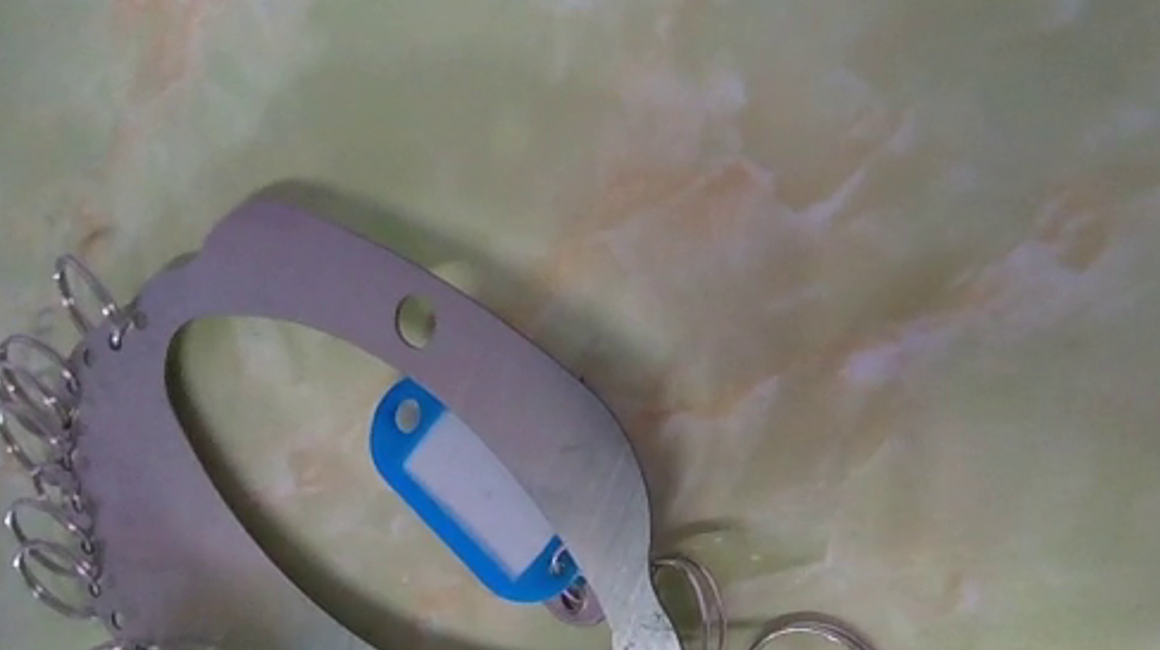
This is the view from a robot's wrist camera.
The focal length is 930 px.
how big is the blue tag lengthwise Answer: I'd say 0.048 m.
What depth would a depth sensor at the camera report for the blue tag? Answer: It's about 0.163 m away.
